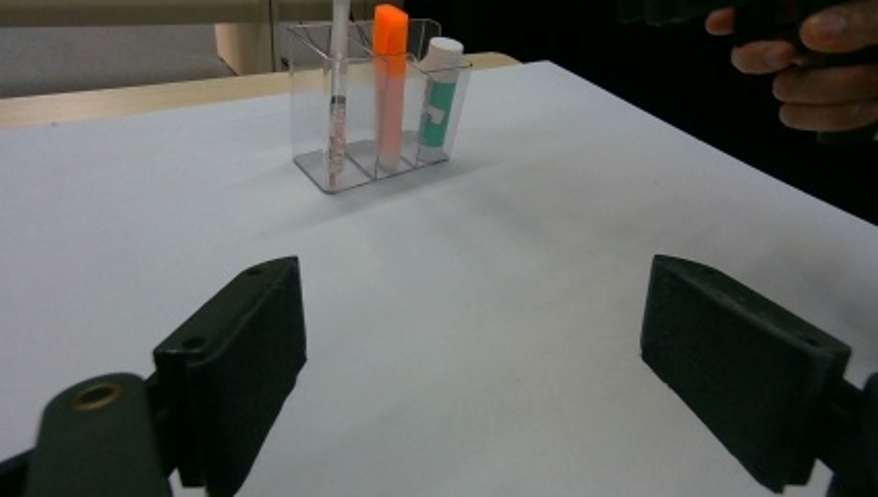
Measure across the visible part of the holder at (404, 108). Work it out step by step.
Real size ≈ 13.2 cm
Opposite edges: (290, 108), (462, 102)
Size in pixels = sqrt((462 - 290)^2 + (108 - 102)^2) = 172 px
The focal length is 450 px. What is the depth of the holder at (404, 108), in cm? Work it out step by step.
Distance from the camera = focal length * real size / size in pixels = 450 * 13.2 / 172 = 34.5 cm
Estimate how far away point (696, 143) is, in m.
0.545
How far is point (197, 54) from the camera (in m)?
2.076
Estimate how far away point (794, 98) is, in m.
0.254
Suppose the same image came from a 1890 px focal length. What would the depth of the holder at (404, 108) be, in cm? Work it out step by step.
Distance from the camera = focal length * real size / size in pixels = 1890 * 13.2 / 172 = 145.0 cm
